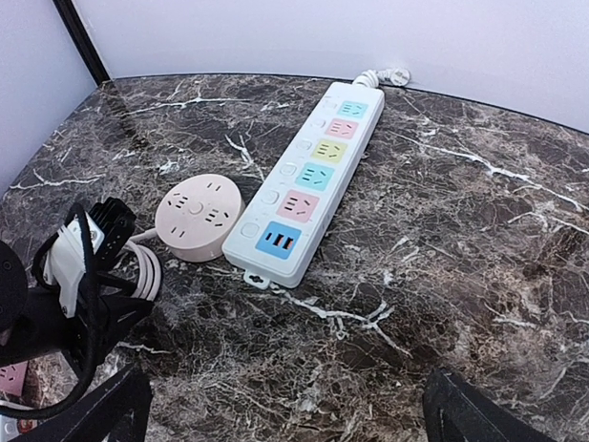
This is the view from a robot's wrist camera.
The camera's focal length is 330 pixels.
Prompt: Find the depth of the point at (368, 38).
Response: 45.1 cm.

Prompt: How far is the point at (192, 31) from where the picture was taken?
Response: 53.5 cm.

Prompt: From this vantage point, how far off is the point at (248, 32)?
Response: 50.9 cm.

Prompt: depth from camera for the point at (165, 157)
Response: 44.4 cm.

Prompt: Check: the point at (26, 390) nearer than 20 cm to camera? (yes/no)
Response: No.

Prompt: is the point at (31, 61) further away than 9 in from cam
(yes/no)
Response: Yes.

